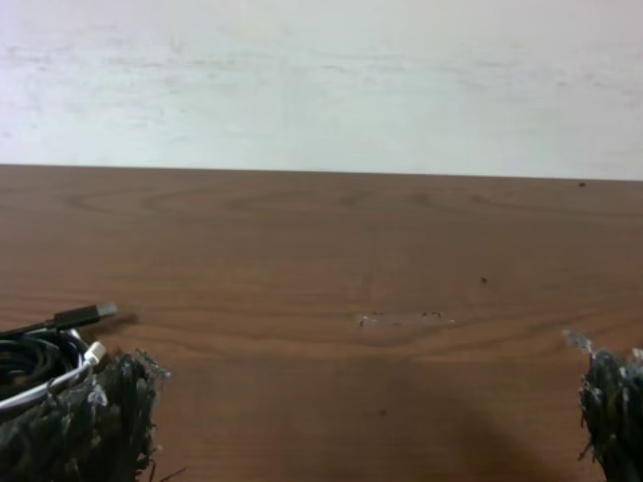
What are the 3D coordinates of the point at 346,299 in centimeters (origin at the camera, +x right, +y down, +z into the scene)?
(2.3, 5.1, 38.3)

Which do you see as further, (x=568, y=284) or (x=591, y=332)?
(x=568, y=284)

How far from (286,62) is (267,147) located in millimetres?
116

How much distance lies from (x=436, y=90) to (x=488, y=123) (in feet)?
0.284

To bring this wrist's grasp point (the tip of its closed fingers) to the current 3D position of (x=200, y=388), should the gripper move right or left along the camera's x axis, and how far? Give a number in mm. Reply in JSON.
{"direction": "left", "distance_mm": 89}

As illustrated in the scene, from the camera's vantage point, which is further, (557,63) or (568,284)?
(557,63)

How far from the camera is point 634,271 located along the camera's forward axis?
0.410 m

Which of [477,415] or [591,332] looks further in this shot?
[591,332]

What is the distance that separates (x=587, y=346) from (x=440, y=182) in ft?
1.028

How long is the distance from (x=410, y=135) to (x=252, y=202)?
230mm

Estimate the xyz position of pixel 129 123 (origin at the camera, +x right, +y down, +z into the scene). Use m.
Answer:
(-0.256, -0.157, 0.601)

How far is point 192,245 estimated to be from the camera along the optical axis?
459 mm

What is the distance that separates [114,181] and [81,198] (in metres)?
0.057

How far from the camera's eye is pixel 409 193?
22.23 inches

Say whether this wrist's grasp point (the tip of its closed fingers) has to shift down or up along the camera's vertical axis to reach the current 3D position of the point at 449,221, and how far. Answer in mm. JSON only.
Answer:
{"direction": "up", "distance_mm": 57}

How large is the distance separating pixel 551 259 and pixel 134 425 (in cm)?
43.6

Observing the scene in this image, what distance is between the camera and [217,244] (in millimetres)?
461

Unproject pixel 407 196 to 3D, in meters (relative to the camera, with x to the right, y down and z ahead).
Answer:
(0.113, -0.058, 0.557)

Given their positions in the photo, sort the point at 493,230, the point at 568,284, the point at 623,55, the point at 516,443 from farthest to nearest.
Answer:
the point at 623,55 → the point at 493,230 → the point at 568,284 → the point at 516,443

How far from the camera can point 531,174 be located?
60.0 cm

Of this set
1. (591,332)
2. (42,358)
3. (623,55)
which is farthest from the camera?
(623,55)

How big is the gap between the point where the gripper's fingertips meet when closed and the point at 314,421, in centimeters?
20.2

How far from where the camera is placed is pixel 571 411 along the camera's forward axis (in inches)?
10.88

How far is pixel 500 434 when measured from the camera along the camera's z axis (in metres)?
0.265

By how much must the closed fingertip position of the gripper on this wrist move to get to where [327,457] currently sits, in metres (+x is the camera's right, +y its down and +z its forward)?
(-0.004, 0.094, 0.163)

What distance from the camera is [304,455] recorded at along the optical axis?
0.259 metres

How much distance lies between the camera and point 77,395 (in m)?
0.078
